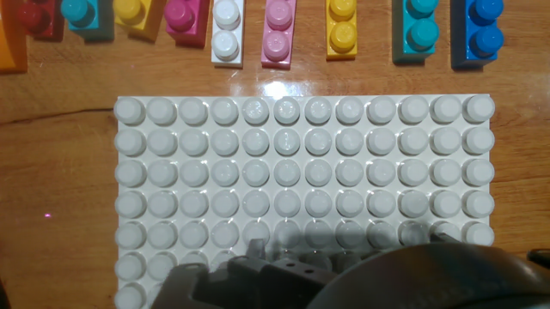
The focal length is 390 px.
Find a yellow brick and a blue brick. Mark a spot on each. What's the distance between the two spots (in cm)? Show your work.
Yellow brick: at (138, 13), depth ≈ 37.7 cm
Blue brick: at (476, 33), depth ≈ 37.6 cm
Offset across the image ≈ 32.6 cm
Depth offset = 37.7 − 37.6 = 0.1 cm
Straight-line distance = √(offset across the image² + depth offset²) = √(32.6² + 0.1²) = 32.6 cm
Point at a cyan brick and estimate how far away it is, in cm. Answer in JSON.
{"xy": [88, 14], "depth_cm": 37.7}
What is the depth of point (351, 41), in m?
0.386
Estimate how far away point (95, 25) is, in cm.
38.7
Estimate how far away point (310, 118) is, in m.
0.386
